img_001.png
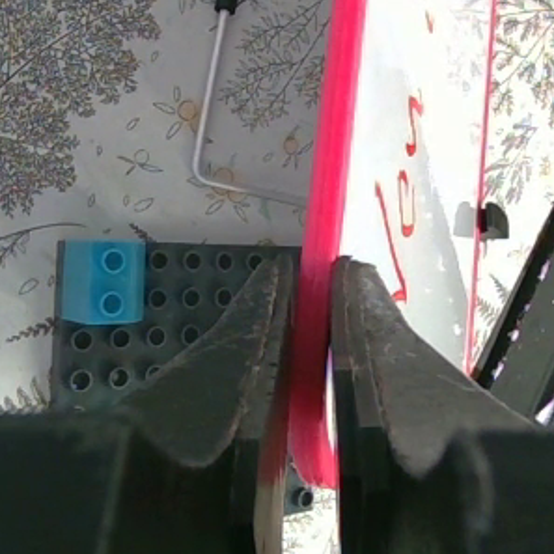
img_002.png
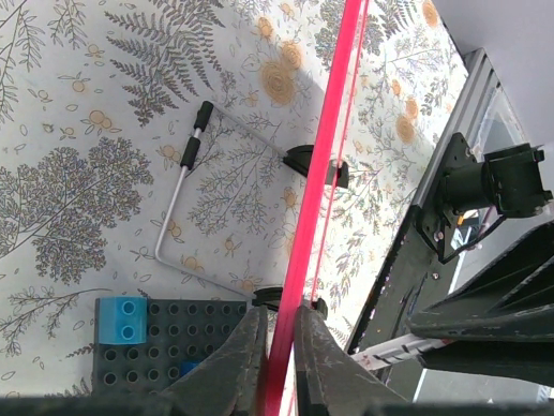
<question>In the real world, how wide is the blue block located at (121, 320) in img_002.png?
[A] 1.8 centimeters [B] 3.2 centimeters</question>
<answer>B</answer>
